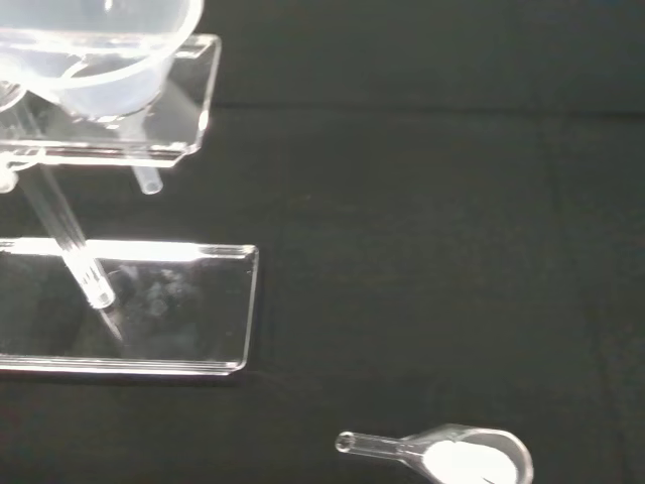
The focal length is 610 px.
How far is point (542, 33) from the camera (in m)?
0.610
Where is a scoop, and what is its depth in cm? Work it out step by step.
Location: (448, 458)
Edge pixels: (351, 454), (530, 454)
Size in the image = 530 - 351 = 179 px
Real size ≈ 10.0 cm
Depth = focal length × real size / size in the image = 610 × 10.0 / 179 = 34.1 cm
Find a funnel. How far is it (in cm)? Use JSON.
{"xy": [96, 55], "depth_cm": 26.8}
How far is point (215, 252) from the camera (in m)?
0.445
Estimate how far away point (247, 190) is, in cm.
48.3
